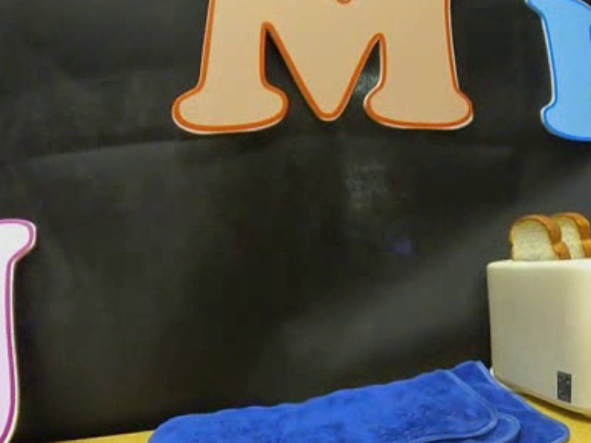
Could you estimate how far pixel (578, 11) is from the camera? Tell me briefly. Around 66.0 centimeters.
Estimate the distance between the camera and pixel (107, 413). Tell me briefly. About 48.1 centimeters from the camera.
Give me the range from the camera to pixel (396, 237). Tell me briefly. Estimated at 55.1 centimeters.
Pixel (371, 258) is how far from the camera? Tell me briefly. Roughly 54.6 centimeters from the viewpoint.
Quick one: depth of pixel (439, 35)? Tell me briefly. About 57.8 centimeters.
